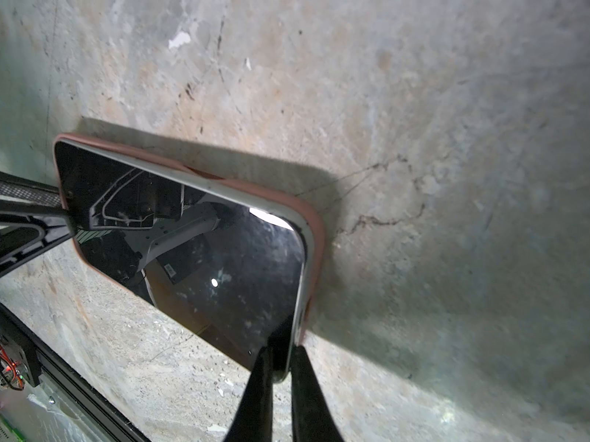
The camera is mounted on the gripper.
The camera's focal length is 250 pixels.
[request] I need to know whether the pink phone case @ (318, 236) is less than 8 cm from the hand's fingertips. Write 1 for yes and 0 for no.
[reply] 1
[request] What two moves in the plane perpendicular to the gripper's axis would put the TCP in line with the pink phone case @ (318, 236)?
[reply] 1.5 cm right, 4.2 cm up
